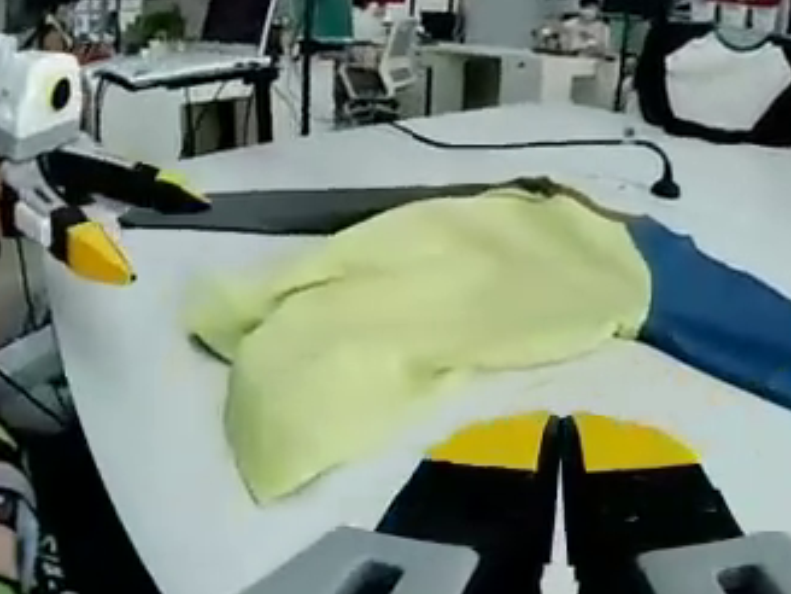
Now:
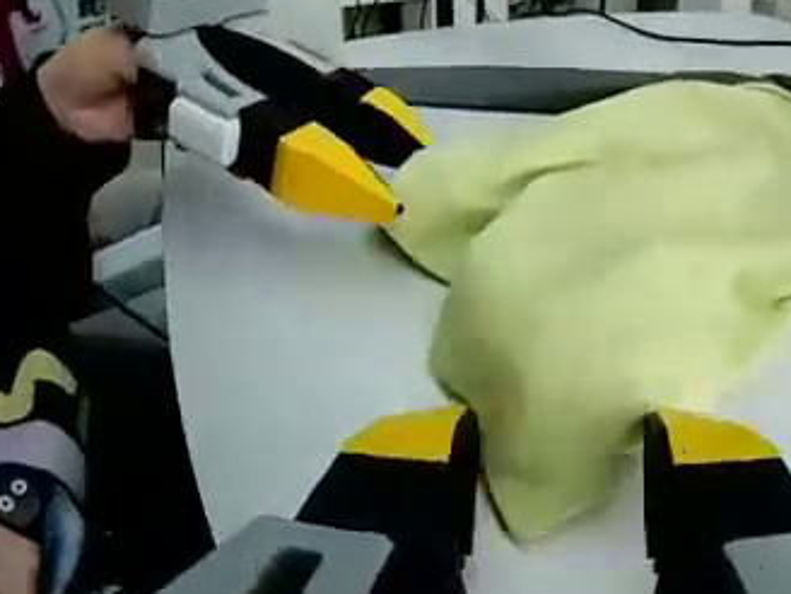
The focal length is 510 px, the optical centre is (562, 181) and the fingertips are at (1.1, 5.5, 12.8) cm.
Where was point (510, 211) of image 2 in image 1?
[269, 320]
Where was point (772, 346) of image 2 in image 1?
[422, 408]
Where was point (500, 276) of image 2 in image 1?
[256, 367]
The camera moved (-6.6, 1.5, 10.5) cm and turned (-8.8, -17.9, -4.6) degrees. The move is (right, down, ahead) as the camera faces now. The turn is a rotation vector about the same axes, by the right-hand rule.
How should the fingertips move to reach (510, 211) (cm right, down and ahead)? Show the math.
In image 1: (269, 320)
Lens distortion: too large to triangulate
Depth: about 18.6 cm
Right of the camera = (x - centre x) * depth / focal length = (510 - 562) * 18.6 / 510 = -1.9 cm
Down from the camera = (y - centre y) * depth / focal length = (211 - 181) * 18.6 / 510 = 1.1 cm
From the fingertips = (right, down, depth) - fingertips = (-1.9, 1.1, 18.6) - (1.1, 5.5, 12.8) = (-3.0, -4.4, 5.8) cm
Between the fingers? no
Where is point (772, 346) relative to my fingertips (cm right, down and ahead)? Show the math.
In image 1: (422, 408)
Lens distortion: too large to triangulate
Depth: about 15.1 cm
Right of the camera: about 6.9 cm
Down from the camera: about 5.4 cm
From the fingertips = (right, down, depth) - fingertips = (6.9, 5.4, 15.1) - (1.1, 5.5, 12.8) = (5.8, -0.1, 2.3) cm
Between the fingers? no
